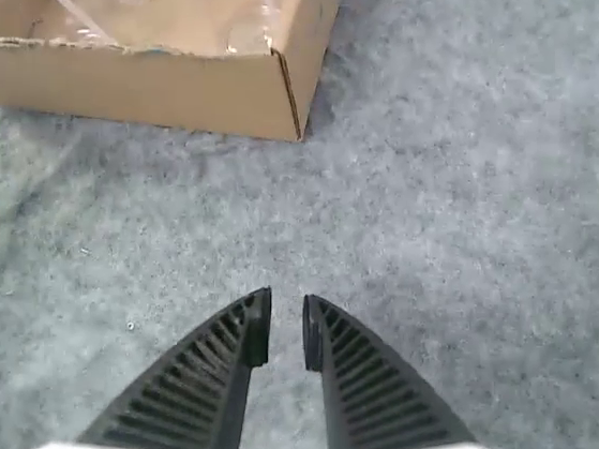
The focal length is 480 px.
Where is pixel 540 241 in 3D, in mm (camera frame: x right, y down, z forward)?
(88, 6, 172)

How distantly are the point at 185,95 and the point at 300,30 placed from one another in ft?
0.166

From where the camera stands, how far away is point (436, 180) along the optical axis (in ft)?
0.623

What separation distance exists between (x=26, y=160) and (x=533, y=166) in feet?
0.725

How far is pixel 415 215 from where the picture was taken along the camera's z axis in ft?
0.605

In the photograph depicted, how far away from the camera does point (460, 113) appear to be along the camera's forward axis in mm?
203

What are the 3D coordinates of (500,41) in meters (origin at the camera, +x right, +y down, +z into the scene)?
(0.092, -0.084, 0.217)

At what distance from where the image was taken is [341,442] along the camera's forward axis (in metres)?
0.085

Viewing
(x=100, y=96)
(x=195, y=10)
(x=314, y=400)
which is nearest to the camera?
(x=314, y=400)

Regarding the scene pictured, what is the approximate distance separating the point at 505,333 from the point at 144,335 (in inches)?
5.04

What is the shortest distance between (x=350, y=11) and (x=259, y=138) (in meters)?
0.086

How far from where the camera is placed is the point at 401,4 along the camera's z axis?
23.8cm

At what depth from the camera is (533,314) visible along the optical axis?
0.528ft

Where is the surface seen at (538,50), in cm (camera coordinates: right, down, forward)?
(10.6, -7.7, 21.1)

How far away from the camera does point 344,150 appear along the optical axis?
0.204 metres

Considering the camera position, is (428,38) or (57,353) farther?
(428,38)

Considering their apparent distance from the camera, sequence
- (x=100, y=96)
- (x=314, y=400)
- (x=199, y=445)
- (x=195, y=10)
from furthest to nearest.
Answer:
(x=195, y=10), (x=100, y=96), (x=314, y=400), (x=199, y=445)

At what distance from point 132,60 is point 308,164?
7.6 centimetres

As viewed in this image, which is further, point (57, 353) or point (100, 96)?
point (100, 96)

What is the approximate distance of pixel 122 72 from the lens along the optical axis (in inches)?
7.15

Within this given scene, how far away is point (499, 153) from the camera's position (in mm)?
191

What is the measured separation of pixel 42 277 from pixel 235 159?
0.296ft

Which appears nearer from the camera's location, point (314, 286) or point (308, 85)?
point (314, 286)
